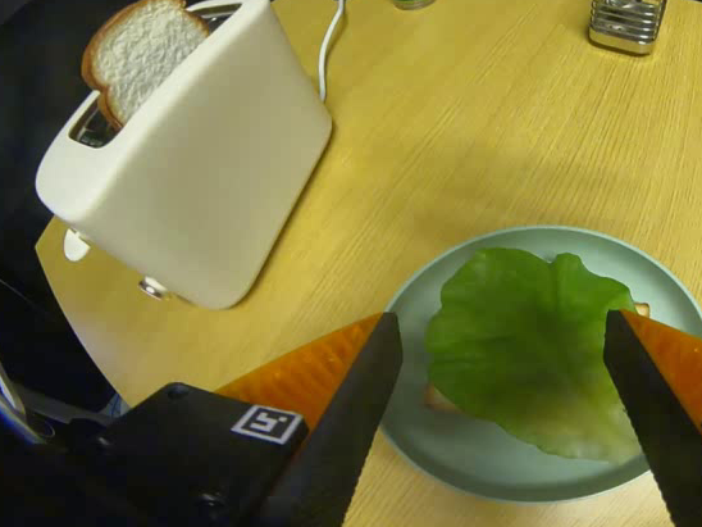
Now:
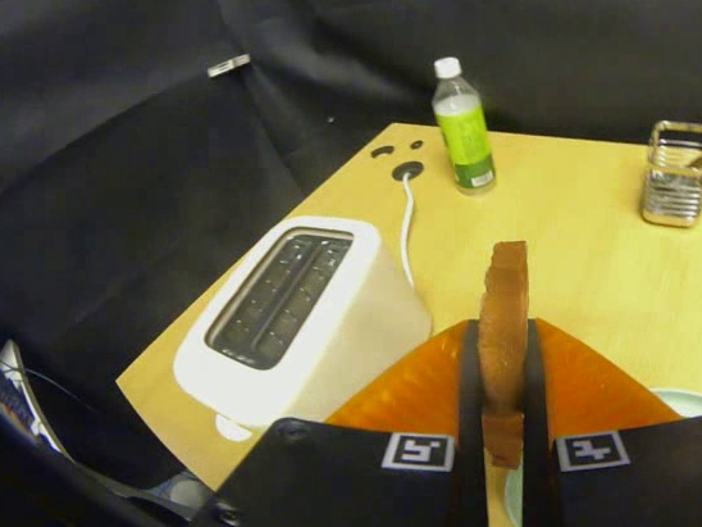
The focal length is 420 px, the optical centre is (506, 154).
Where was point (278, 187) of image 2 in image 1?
hidden
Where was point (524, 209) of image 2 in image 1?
[460, 26]
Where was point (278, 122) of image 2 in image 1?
out of view
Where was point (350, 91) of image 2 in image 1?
out of view
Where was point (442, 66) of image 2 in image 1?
out of view
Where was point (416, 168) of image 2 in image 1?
out of view
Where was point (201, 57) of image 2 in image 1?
out of view
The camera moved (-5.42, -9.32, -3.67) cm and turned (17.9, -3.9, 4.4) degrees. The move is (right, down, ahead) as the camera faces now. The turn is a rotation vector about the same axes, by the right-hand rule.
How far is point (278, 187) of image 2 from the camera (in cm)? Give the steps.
Match in image 1: hidden, so can't triangulate
Estimated depth ≈ 96.4 cm
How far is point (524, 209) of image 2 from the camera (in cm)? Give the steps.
Match in image 1: (460, 26)
Lens distortion: too large to triangulate
Estimated depth ≈ 55.1 cm
